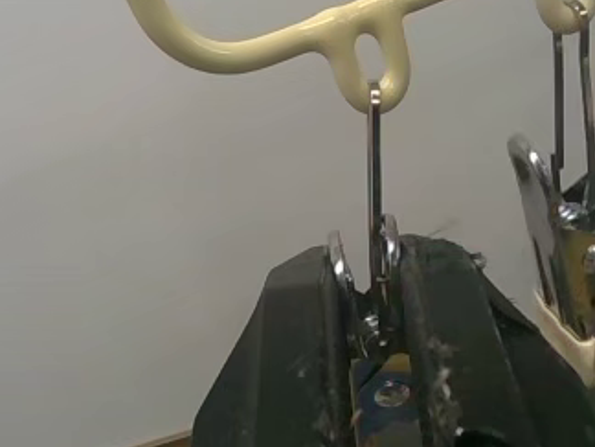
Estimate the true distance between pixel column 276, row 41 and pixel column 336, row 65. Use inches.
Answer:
0.5
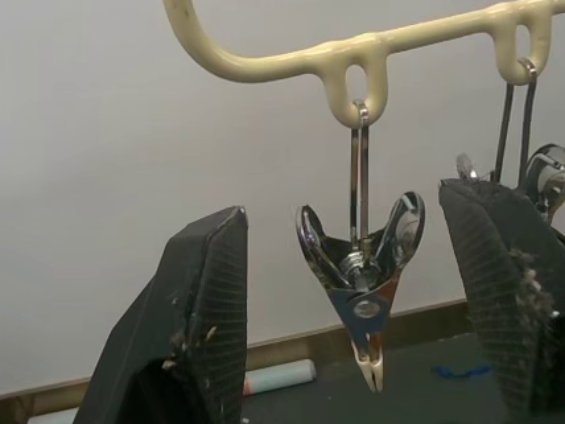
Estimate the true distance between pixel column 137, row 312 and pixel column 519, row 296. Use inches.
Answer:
2.1
